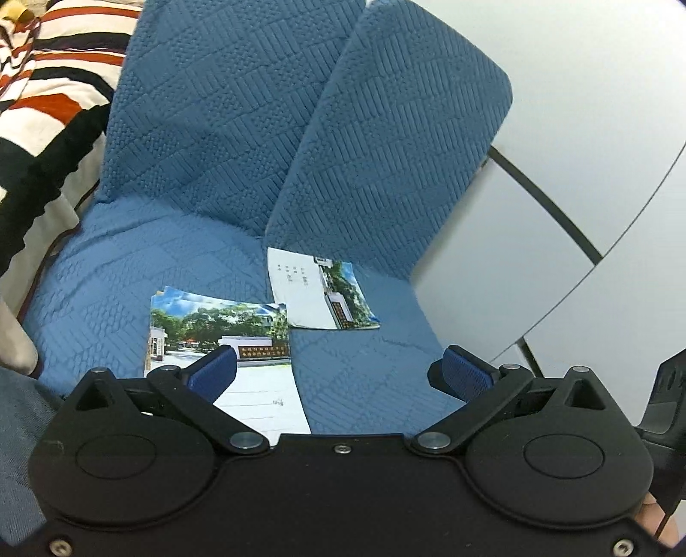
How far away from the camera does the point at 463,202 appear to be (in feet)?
2.459

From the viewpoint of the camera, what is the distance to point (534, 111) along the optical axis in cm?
56.1

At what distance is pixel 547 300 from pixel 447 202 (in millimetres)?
299

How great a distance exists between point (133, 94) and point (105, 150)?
4.64 inches

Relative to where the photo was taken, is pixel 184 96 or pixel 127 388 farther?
pixel 184 96

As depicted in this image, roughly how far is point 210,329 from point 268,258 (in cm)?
24.0

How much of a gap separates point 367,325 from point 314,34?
1.747ft

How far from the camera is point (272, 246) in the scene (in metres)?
0.608

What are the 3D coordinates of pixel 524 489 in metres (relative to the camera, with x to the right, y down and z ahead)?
(0.032, 0.039, 0.038)

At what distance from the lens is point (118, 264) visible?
41.7cm

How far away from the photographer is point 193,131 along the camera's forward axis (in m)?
0.484

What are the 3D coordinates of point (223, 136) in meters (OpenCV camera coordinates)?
(-0.214, -0.230, 0.505)

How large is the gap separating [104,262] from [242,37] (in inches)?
17.07

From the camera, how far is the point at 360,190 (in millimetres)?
595

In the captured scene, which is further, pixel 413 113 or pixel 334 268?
pixel 334 268

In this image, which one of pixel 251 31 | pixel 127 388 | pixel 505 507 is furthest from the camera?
pixel 251 31

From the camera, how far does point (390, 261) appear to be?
730mm

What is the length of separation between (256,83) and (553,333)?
70.8 cm

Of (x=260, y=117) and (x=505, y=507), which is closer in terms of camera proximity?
(x=505, y=507)

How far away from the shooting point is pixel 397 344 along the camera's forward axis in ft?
1.938

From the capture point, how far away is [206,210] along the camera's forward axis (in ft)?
1.944

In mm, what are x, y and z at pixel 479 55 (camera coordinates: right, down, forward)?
(253, -387, 452)

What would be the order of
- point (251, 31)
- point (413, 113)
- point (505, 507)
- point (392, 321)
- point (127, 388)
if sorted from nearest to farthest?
point (505, 507)
point (127, 388)
point (251, 31)
point (413, 113)
point (392, 321)
